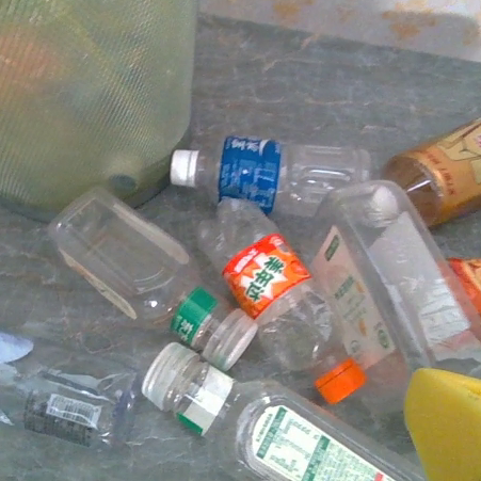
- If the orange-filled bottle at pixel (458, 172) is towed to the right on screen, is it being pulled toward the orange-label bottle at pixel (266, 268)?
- No
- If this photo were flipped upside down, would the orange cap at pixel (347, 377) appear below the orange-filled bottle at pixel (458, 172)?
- No
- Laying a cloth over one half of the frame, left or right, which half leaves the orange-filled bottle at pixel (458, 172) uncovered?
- Left
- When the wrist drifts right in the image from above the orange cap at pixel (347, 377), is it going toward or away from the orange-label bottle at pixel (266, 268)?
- Away from
